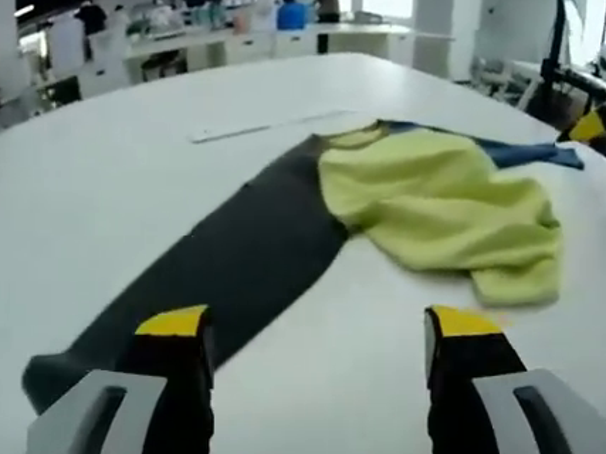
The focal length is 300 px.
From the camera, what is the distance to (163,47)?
1882 millimetres

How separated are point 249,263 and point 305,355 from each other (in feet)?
0.30

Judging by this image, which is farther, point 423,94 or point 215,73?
point 215,73

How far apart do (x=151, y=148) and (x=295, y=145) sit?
232mm

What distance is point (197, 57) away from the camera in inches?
152.10

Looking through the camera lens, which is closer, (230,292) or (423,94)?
(230,292)

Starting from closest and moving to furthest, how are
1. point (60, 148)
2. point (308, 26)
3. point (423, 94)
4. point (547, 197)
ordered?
point (547, 197), point (60, 148), point (423, 94), point (308, 26)

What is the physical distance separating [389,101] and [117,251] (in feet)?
1.84

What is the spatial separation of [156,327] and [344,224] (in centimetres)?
20.5

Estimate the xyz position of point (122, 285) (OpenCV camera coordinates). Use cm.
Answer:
(-15.5, 5.6, 22.5)

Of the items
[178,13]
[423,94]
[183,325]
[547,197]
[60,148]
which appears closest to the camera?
[183,325]

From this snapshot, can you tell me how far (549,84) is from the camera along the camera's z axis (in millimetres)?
590

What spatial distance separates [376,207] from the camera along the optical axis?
0.26m

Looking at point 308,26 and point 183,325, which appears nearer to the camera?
point 183,325

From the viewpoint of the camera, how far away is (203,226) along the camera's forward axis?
0.922 ft

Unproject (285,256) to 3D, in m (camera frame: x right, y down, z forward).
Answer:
(-0.014, 0.024, 0.251)

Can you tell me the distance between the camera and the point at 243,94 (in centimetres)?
62.1

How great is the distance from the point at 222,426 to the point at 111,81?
232.6 centimetres

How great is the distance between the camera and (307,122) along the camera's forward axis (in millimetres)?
481

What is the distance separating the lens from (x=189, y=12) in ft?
14.08

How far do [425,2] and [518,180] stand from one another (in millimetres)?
4545

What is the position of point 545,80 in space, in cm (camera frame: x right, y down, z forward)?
(72.0, -40.4, 59.3)

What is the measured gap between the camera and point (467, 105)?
0.58 m
